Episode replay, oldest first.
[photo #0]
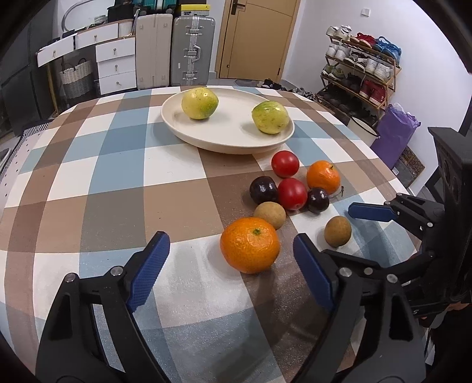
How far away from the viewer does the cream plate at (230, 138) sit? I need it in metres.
0.240 m
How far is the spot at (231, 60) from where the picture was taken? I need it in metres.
1.773 m
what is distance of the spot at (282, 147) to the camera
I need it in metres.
0.251 m
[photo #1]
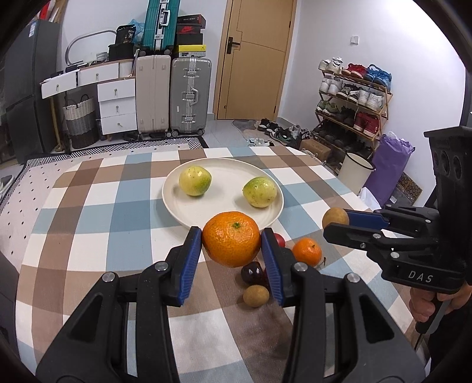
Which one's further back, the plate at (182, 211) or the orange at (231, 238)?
The plate
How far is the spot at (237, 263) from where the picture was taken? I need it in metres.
0.112 m
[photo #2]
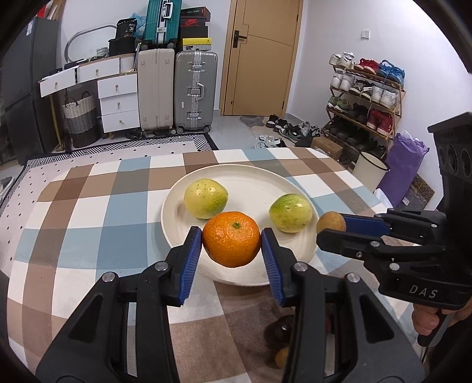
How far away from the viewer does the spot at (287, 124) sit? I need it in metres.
1.805 m
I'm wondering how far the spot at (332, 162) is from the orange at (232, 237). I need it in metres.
0.418 m
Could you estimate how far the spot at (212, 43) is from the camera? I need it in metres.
1.471 m
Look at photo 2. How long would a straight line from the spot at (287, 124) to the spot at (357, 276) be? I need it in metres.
1.951 m
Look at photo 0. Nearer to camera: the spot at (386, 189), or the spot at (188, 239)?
The spot at (188, 239)
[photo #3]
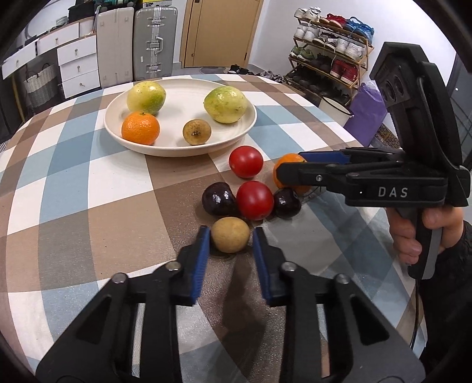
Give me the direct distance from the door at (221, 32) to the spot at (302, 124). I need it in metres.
2.105 m
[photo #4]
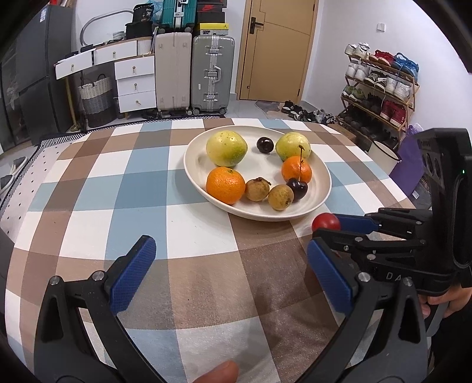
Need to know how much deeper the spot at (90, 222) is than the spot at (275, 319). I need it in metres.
0.044 m
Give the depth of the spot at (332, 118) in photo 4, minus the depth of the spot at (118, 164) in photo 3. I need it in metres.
1.375 m
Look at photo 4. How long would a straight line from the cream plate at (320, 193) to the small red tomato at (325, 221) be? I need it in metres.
0.062 m
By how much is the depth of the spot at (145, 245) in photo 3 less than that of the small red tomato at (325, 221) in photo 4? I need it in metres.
0.043 m
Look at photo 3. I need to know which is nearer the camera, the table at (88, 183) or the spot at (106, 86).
The table at (88, 183)
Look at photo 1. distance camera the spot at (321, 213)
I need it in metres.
0.309 m
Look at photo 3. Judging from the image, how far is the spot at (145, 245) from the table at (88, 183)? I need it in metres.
0.092 m
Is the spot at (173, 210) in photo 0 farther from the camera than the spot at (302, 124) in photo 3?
No
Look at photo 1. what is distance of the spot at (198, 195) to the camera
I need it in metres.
0.287 m
